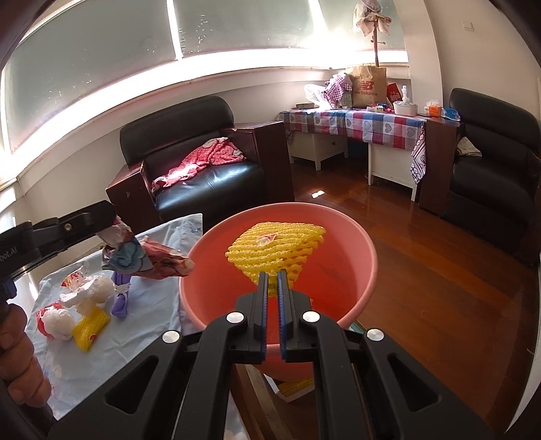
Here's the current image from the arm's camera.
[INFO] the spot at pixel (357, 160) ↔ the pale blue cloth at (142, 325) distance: 2010 mm
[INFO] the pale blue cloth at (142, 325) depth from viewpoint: 211 mm
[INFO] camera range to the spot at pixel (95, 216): 103 mm
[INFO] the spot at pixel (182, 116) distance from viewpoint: 1181 mm
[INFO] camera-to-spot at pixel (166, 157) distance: 1160 mm
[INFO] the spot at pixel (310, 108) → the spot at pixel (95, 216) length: 1870 mm
